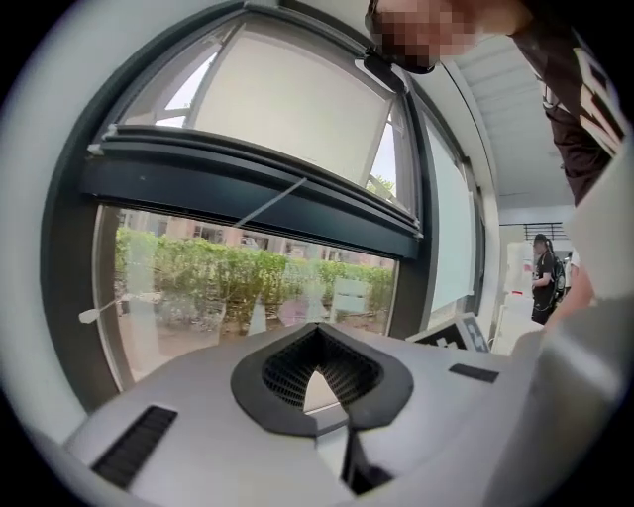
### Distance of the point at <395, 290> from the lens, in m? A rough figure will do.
0.49 meters from the camera.

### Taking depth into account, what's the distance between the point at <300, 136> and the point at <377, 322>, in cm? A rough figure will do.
The distance is about 75 centimeters.

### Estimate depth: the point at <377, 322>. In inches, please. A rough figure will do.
That's 19 inches.

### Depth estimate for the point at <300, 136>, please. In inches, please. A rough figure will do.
Looks like 19 inches.

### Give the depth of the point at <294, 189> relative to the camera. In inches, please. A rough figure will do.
Approximately 9 inches.

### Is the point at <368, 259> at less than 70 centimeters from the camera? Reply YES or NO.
YES

